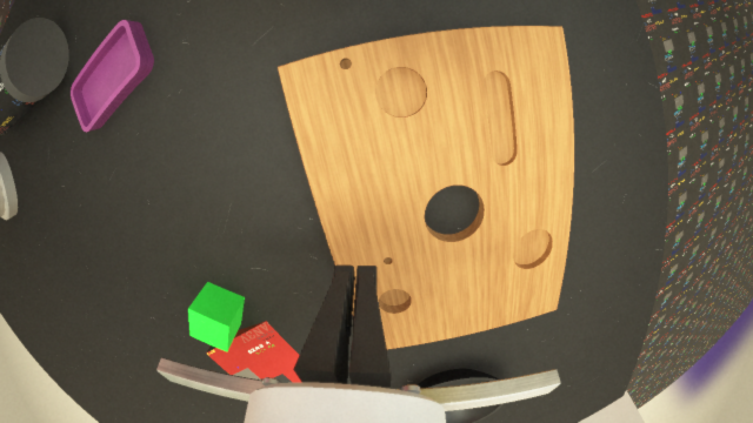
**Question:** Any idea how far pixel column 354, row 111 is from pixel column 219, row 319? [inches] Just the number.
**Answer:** 6.2

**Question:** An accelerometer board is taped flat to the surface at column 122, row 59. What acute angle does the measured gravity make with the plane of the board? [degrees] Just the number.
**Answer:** 90

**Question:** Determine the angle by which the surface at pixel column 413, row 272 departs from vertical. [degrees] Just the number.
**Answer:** 90

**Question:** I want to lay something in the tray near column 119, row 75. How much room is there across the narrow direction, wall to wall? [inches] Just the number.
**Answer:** 1.4

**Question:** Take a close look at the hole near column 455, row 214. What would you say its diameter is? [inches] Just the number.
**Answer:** 1.4

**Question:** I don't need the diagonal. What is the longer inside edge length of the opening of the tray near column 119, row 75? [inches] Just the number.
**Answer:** 2.9

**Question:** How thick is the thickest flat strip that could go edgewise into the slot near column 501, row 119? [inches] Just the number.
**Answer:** 0.6

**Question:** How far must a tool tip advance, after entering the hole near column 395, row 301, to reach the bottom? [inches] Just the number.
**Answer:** 0.3

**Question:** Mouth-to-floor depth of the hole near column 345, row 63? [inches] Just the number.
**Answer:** 0.2

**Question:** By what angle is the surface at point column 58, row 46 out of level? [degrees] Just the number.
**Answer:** 90

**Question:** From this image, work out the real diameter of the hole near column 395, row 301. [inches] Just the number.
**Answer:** 0.8

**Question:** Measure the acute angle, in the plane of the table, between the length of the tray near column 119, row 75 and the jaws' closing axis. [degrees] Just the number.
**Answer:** 24

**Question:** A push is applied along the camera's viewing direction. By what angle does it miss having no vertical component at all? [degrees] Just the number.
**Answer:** 66

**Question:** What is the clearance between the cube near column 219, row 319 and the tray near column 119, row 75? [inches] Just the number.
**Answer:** 5.7

